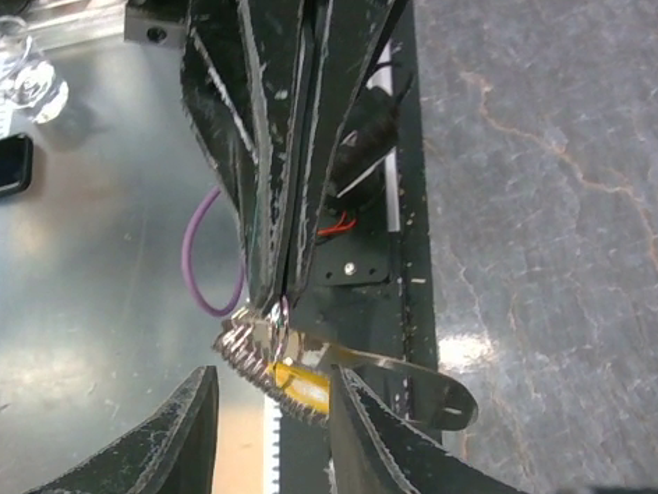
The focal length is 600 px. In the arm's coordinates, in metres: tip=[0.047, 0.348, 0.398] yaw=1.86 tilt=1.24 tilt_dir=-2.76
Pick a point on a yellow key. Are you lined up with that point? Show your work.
Yellow key: pixel (301, 383)
Going straight down, the gripper lands at: (300, 402)
Error right in the image ≈ 0.002 m
Error up in the image ≈ 0.006 m
Image right, in the arm's axes = (cos(yaw), sin(yaw)) = (cos(1.86), sin(1.86)) = (-0.285, 0.958)
Image up, in the arm's axes = (-sin(yaw), cos(yaw)) = (-0.958, -0.285)
Move = error right * image right + error up * image up = 0.002 * (-0.285, 0.958) + 0.006 * (-0.958, -0.285) = (-0.006, 0.000) m
Goal = tip + move = (0.047, 0.348) + (-0.006, 0.000) = (0.041, 0.348) m
Length of the move = sqrt((-0.006)^2 + 0.000^2) = 0.006 m
Lined up (within 0.02 m)? 0.006 < 0.02, so yes
